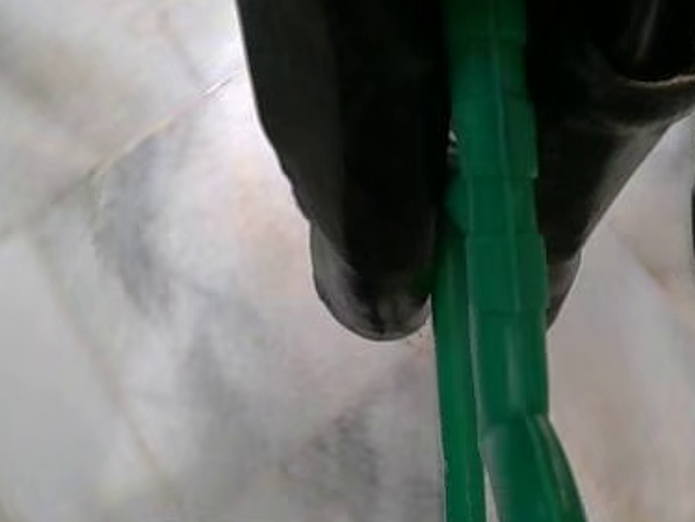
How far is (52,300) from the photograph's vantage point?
62.7cm

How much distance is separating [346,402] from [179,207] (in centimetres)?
21.4

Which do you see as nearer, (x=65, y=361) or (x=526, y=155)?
(x=526, y=155)

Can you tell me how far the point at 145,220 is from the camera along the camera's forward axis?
2.077ft

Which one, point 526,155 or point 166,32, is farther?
point 166,32

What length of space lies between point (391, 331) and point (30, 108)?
24.35 inches

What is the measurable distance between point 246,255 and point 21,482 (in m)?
0.262

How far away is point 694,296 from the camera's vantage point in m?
0.626

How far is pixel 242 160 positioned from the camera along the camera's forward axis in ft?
2.091

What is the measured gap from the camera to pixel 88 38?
25.40 inches

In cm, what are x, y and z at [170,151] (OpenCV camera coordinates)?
(-14.5, -8.9, 63.8)

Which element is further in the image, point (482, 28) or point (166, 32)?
point (166, 32)

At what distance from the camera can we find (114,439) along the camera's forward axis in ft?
2.021

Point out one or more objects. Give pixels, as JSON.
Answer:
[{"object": "green plastic hanger", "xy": [508, 437]}]

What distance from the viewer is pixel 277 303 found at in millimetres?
626

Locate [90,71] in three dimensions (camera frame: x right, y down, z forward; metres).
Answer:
(-0.210, -0.154, 0.643)

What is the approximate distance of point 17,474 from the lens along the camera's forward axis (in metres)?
0.614

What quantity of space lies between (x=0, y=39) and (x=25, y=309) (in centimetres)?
22.1
